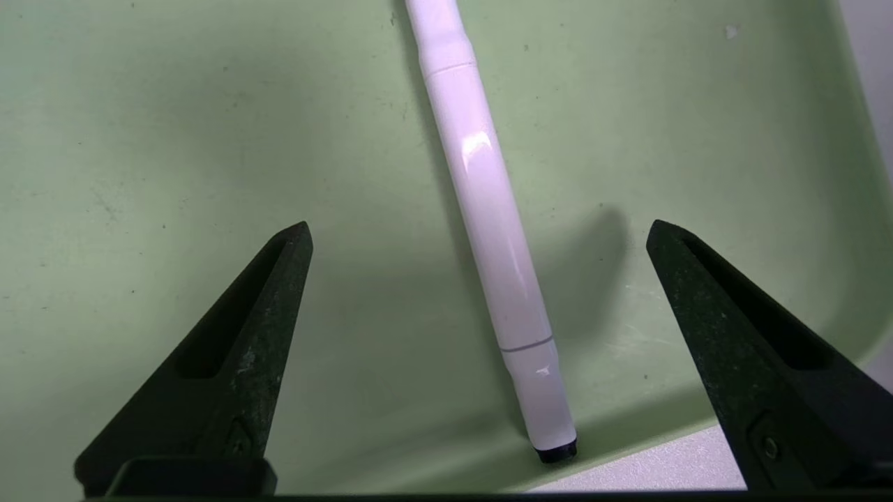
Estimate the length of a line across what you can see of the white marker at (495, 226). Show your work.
True span: about 1.6 cm
Endpoints: (467, 235), (520, 220)
Apparent span = sqrt((520 - 467)^2 + (235 - 220)^2) = 55 px
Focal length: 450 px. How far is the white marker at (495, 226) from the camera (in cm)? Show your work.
Distance = focal length * true span / apparent span = 450 * 1.6 / 55 = 13.1 cm
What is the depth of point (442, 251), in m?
0.144
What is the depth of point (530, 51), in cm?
13.9
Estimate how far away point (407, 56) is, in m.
0.140
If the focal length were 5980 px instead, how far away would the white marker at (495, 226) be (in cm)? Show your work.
Distance = focal length * true span / apparent span = 5980 * 1.6 / 55 = 174.0 cm
